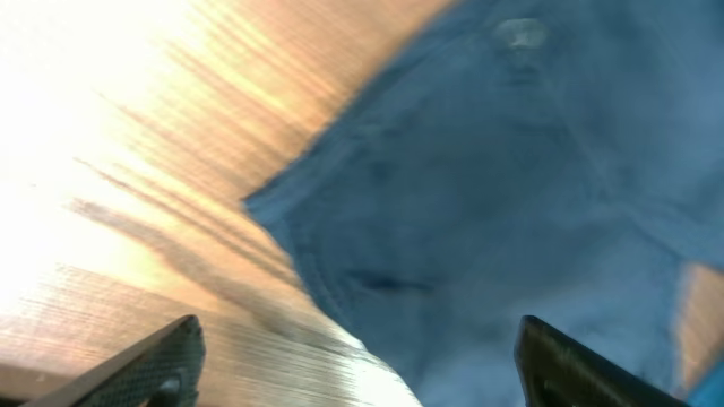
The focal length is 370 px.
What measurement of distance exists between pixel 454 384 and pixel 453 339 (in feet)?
0.163

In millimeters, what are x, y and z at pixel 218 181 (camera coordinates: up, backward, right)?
(12, -197, -77)

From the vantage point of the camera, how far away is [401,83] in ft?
0.708

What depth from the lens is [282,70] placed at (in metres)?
0.191

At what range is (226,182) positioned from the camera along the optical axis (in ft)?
0.651

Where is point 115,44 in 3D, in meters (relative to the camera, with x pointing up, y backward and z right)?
(0.072, -0.163, -0.111)

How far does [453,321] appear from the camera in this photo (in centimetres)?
28.9

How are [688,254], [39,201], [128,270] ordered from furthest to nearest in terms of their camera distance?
[688,254] → [128,270] → [39,201]

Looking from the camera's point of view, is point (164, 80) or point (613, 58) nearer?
point (164, 80)

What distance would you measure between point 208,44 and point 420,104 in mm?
120

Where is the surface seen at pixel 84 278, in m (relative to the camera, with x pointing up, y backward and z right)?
(-0.039, -0.189, -0.145)

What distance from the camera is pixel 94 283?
0.191 metres

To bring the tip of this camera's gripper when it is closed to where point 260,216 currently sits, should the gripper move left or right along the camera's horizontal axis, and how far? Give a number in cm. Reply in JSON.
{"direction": "left", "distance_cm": 5.8}

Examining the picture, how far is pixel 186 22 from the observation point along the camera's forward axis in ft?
0.557

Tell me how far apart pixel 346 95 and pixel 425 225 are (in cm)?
10.3

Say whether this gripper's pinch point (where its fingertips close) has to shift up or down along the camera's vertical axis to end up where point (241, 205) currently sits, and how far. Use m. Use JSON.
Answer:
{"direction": "up", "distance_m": 0.033}

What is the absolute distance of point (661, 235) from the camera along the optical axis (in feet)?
1.162

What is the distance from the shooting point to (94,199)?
17.9 cm

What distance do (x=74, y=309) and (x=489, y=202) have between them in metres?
0.261

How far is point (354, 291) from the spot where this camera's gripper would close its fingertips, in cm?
15.6

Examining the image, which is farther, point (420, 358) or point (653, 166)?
point (653, 166)

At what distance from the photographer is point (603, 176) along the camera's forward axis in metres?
0.300

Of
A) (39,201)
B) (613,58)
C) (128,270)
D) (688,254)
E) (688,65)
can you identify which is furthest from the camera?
(688,254)

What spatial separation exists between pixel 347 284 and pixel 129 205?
135 millimetres

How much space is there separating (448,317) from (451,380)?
0.222ft

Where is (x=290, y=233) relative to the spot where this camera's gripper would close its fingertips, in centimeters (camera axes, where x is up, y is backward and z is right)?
(1.6, -12.5, -4.3)
